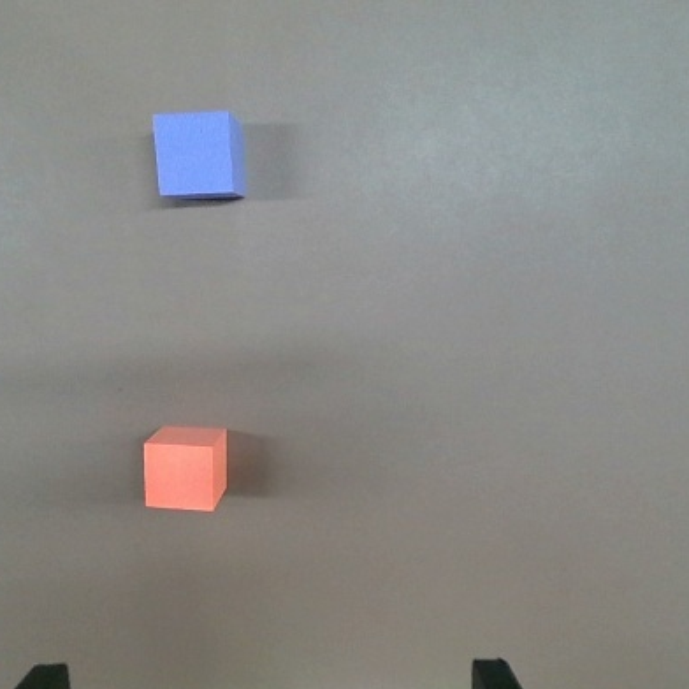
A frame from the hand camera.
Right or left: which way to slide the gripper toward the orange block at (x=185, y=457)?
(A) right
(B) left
(B) left
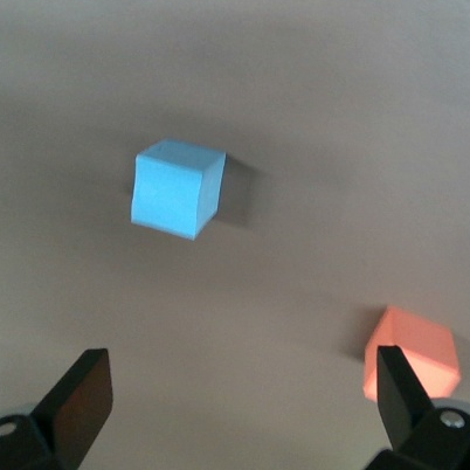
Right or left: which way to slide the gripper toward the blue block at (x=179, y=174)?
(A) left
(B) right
(A) left
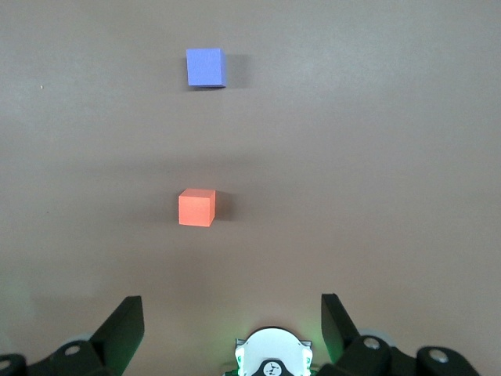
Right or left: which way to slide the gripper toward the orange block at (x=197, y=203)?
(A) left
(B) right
(A) left
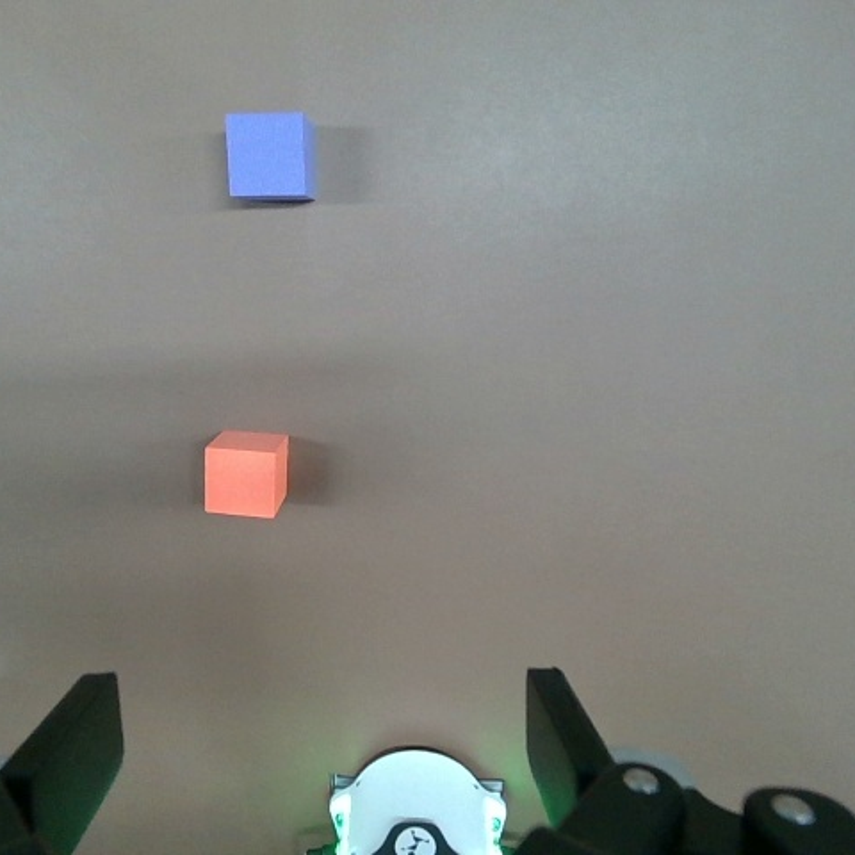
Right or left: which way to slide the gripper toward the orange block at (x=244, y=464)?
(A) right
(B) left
(B) left
